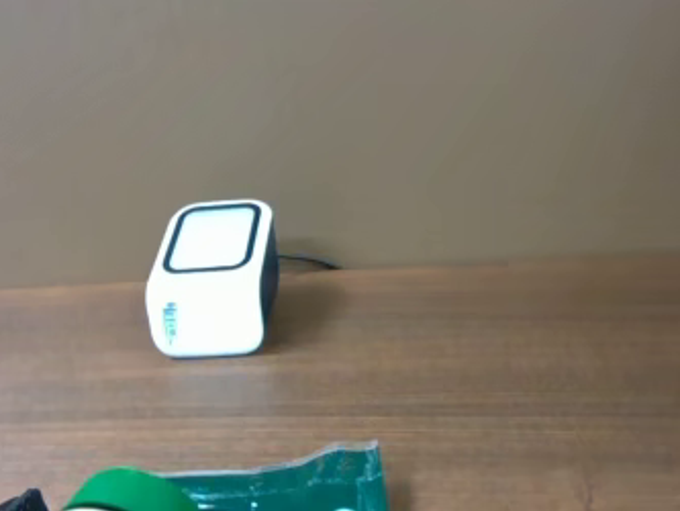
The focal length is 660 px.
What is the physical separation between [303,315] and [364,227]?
0.369 ft

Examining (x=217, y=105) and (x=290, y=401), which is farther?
(x=217, y=105)

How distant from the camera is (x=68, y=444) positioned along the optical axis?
43.5 centimetres

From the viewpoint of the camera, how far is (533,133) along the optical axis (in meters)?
0.57

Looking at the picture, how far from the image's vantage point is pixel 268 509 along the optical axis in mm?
333

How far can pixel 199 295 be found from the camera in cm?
50.1

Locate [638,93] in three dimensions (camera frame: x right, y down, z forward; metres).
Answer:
(0.249, -0.135, 0.547)

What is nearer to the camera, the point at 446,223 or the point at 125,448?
the point at 125,448

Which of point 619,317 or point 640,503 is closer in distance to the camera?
point 640,503

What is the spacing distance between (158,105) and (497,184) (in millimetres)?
311

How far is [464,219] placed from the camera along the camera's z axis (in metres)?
0.61

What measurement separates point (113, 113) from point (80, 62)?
1.94 inches

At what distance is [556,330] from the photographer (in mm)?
496

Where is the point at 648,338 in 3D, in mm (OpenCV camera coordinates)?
(225, 60, 468)

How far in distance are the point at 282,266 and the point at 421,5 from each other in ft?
0.88

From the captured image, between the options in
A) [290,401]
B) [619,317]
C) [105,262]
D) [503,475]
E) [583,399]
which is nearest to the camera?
[503,475]

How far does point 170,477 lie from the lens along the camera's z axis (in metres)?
0.39

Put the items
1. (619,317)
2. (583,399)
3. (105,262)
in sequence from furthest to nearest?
(105,262), (619,317), (583,399)

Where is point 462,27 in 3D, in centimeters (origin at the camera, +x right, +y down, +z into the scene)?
(10.0, -18.5, 54.4)

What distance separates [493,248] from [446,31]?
19.9 cm

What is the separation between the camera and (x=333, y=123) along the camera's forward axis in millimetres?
590

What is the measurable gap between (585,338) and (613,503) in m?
0.17

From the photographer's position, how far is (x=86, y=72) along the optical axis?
1.966 feet
